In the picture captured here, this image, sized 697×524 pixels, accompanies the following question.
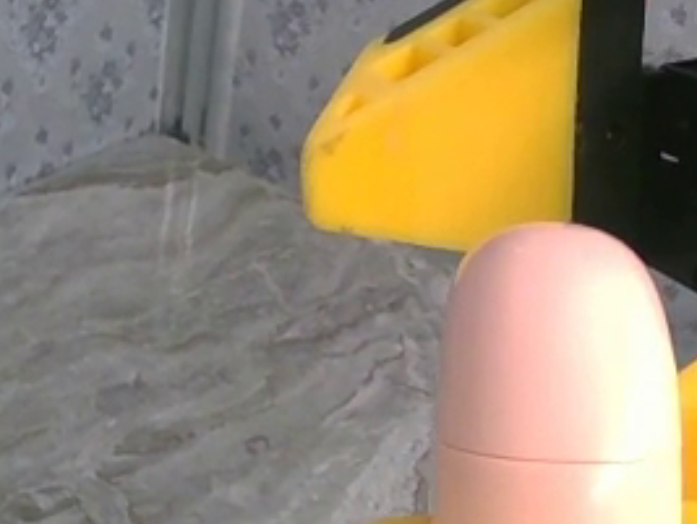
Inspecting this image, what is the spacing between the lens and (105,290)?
0.653m

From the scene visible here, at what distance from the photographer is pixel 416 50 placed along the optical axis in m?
0.188

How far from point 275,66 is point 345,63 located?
66 millimetres

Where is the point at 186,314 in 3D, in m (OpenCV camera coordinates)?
(-0.094, 0.030, 0.643)

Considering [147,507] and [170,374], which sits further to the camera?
[170,374]

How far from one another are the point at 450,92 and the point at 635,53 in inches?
1.67

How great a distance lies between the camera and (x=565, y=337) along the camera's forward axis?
0.261 ft

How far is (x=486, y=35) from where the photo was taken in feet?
0.590

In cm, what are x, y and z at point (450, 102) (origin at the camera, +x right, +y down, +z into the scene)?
(1.8, -2.8, 17.8)

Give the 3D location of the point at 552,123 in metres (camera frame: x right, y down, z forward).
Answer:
(0.038, -0.026, 0.190)

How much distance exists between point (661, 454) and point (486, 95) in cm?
11.3

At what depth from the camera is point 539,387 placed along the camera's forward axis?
0.256ft

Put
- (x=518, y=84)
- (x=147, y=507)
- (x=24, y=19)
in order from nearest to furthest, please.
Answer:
(x=518, y=84) < (x=147, y=507) < (x=24, y=19)

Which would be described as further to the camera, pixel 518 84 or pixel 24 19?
pixel 24 19

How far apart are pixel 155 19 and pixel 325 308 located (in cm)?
29.5

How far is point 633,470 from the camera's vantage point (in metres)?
0.076

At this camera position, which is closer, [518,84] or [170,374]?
[518,84]

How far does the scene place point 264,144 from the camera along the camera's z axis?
0.874 meters

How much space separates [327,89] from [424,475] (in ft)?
1.214

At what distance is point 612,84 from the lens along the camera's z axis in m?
0.193

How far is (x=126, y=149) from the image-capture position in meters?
0.805

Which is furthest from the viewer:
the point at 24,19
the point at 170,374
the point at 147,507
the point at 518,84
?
the point at 24,19

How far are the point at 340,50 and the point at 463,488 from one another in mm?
742
